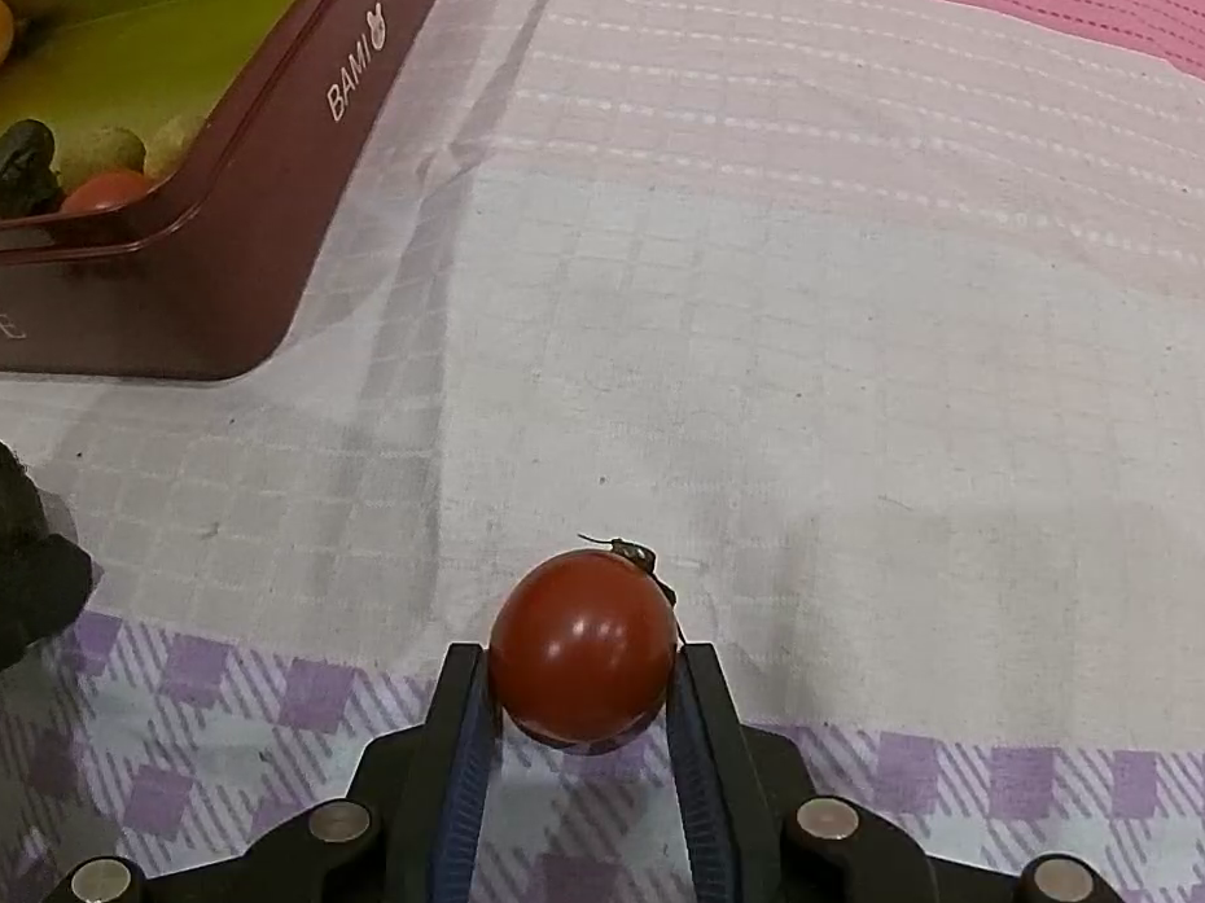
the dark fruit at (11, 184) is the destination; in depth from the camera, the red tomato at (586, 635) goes farther
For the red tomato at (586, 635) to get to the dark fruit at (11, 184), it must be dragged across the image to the left.
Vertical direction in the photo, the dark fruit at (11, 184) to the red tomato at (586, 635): down.
